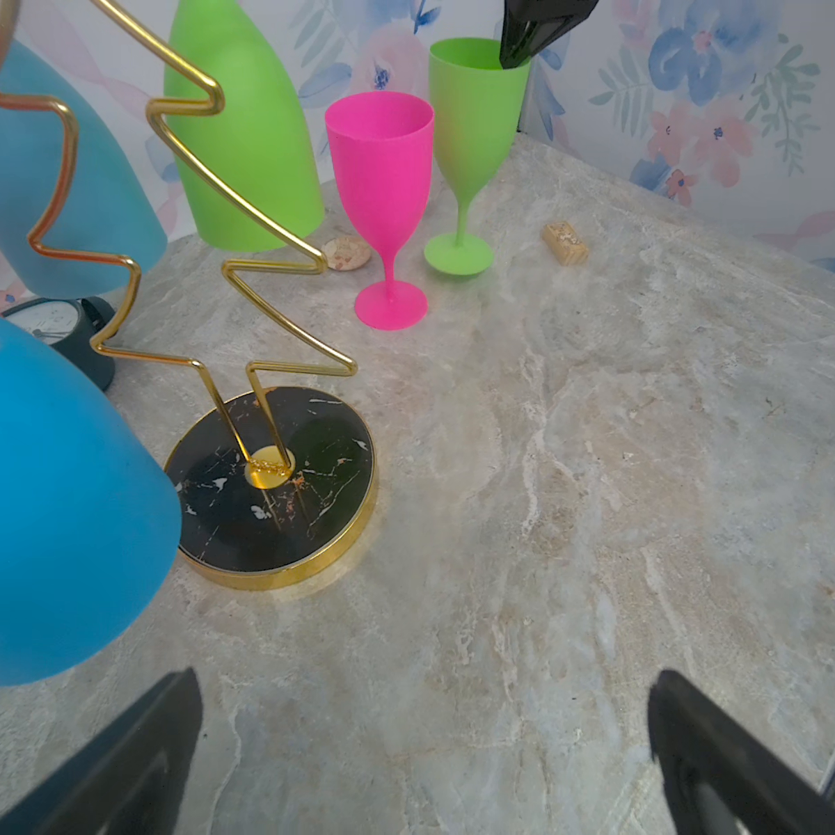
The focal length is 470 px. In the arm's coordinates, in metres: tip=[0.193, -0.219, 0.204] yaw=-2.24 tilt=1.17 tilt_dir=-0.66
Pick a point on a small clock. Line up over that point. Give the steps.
Small clock: at (64, 323)
Spot straight below the gripper: (420, 796)
Error right in the picture ~ -0.296 m
Error up in the picture ~ 0.297 m
Picture right, in the arm's axes = (cos(yaw), sin(yaw)) = (cos(-2.24), sin(-2.24)) = (-0.620, -0.784)
Picture up, in the arm's axes = (-sin(yaw), cos(yaw)) = (0.784, -0.620)
Move = error right * picture right + error up * picture up = -0.296 * (-0.620, -0.784) + 0.297 * (0.784, -0.620) = (0.416, 0.048) m
Goal = tip + move = (0.193, -0.219) + (0.416, 0.048) = (0.609, -0.171) m
Distance to move = sqrt(0.416**2 + 0.048**2) = 0.419 m
Lined up already (within 0.02 m)? 0.419 >= 0.02, so no
